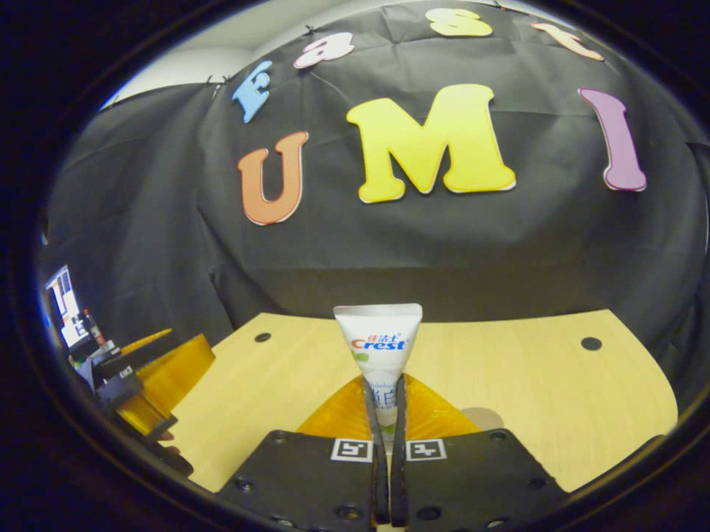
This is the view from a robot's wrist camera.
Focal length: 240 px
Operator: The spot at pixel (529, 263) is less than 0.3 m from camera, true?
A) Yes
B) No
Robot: B) No
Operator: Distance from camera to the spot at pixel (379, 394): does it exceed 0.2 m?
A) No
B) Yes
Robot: A) No
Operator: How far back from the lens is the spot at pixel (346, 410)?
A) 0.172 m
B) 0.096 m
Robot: B) 0.096 m
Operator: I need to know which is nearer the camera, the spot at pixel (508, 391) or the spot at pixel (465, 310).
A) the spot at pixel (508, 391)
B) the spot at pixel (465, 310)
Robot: A) the spot at pixel (508, 391)
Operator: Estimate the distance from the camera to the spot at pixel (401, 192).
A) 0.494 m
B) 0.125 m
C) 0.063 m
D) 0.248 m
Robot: A) 0.494 m
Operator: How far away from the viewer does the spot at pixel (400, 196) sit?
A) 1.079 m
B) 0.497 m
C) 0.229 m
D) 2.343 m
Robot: B) 0.497 m
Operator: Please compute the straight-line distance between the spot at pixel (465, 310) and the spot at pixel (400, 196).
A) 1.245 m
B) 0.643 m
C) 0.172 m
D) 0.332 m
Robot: D) 0.332 m
